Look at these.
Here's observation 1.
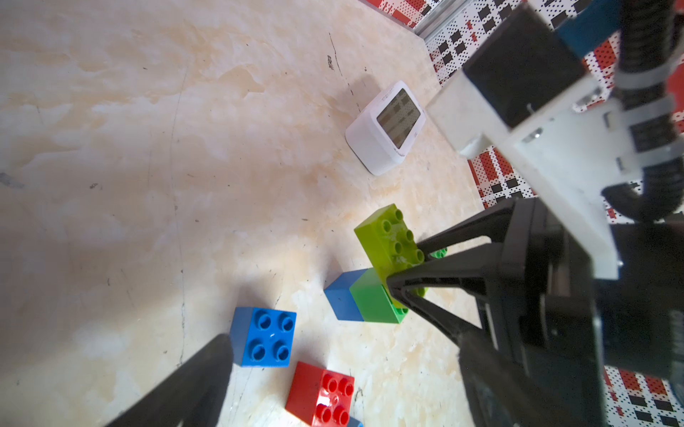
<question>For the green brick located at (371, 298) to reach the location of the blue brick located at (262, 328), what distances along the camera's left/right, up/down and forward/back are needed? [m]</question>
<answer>left: 0.073 / down: 0.004 / back: 0.041</answer>
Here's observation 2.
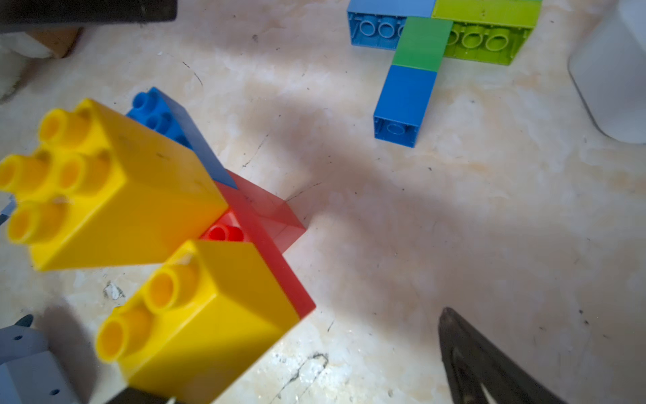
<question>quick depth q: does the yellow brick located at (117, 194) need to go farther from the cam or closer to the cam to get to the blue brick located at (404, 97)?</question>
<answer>farther</answer>
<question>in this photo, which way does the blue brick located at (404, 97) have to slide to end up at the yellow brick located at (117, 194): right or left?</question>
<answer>left</answer>
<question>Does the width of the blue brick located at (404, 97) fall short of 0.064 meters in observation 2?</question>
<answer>yes</answer>
